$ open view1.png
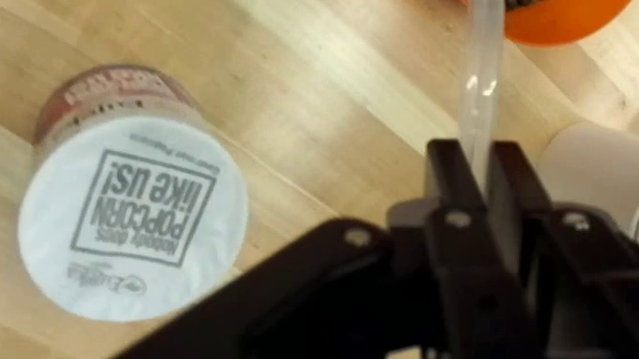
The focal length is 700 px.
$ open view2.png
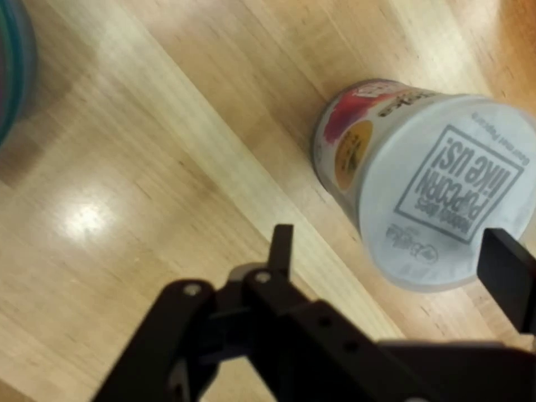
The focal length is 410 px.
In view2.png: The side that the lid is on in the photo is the right.
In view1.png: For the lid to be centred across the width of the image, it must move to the right.
